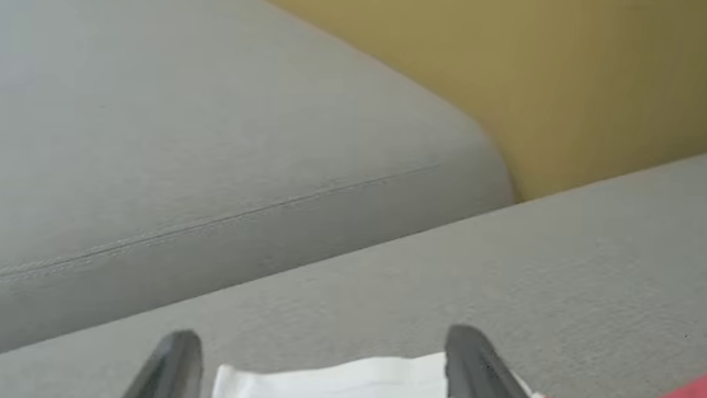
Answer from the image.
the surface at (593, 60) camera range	593 millimeters
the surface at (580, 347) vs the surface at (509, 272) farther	The surface at (509, 272)
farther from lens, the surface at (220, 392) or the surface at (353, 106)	The surface at (353, 106)
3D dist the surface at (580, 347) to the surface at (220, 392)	172 millimeters
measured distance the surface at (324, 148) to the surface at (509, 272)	253 millimeters
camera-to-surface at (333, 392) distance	264 millimeters
